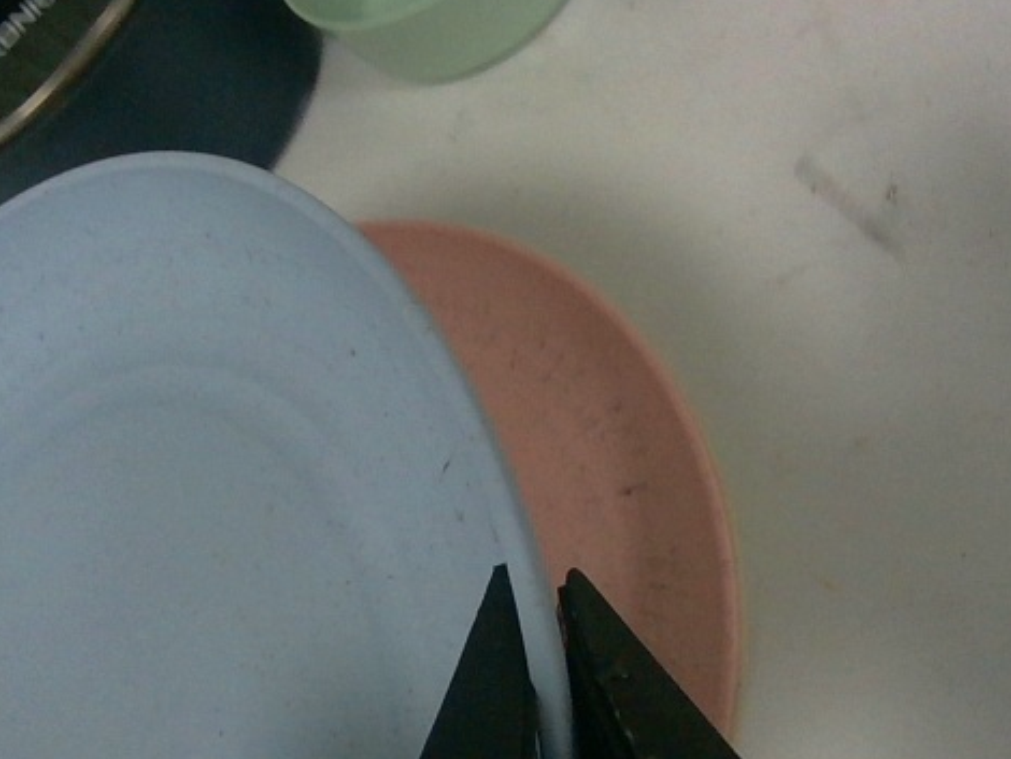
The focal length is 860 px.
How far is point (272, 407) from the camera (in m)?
0.146
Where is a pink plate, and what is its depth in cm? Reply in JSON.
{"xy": [596, 431], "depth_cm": 22.6}
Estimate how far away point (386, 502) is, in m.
0.127
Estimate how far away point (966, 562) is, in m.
0.191
